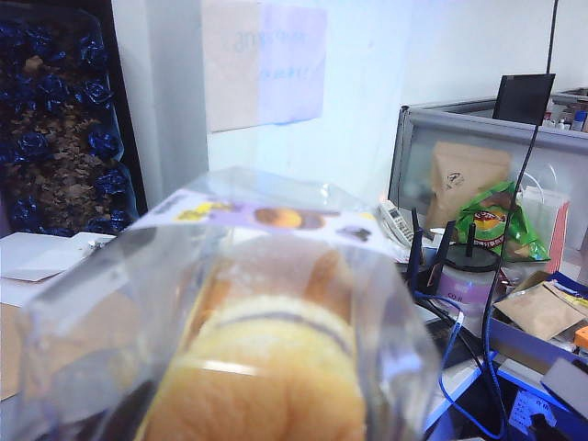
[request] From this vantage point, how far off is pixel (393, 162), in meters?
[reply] Maybe 1.24 meters.
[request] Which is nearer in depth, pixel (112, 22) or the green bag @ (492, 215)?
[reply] Looks like pixel (112, 22).
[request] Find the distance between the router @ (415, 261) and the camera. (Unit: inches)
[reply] 32 inches, roughly.
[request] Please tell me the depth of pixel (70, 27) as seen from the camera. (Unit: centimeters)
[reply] Approximately 66 centimeters.
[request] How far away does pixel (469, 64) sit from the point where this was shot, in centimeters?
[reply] Its depth is about 161 centimeters.
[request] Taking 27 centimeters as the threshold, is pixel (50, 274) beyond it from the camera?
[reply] yes
